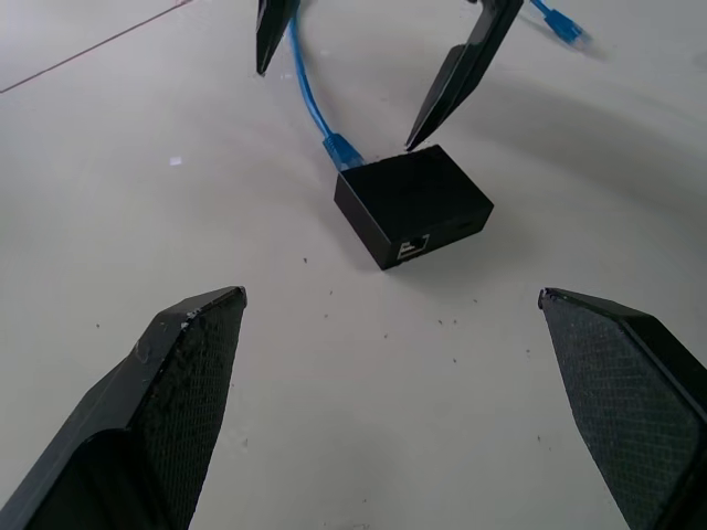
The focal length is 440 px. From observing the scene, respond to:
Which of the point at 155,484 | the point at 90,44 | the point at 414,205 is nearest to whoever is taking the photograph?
the point at 155,484

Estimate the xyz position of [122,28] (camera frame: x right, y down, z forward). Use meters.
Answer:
(-0.146, -0.151, 0.272)

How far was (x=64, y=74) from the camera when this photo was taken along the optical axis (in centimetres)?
23.5

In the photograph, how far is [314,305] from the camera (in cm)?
16.7

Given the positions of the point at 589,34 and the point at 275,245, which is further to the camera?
the point at 589,34

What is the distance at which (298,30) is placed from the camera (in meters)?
0.28

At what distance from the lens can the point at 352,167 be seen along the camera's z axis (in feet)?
0.67

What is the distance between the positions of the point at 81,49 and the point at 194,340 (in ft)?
0.89

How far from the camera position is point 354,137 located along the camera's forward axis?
0.23m

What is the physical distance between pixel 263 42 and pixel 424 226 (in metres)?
0.11

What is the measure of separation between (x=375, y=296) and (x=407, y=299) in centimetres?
1.3

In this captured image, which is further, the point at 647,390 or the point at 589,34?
the point at 589,34

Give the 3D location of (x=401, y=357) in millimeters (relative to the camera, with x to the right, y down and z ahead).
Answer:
(17, 33, 157)

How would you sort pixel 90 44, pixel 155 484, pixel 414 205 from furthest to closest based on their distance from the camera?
pixel 90 44, pixel 414 205, pixel 155 484

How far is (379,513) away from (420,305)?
3.12 inches

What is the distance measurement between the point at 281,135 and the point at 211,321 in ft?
0.52

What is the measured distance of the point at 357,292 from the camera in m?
0.17

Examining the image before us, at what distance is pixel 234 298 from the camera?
0.10m

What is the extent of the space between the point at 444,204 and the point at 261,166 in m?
0.09

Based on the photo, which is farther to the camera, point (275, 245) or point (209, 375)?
point (275, 245)

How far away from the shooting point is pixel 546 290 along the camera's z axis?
0.350 feet

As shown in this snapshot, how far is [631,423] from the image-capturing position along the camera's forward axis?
69 millimetres

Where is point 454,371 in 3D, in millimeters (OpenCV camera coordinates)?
(36, 37, 154)
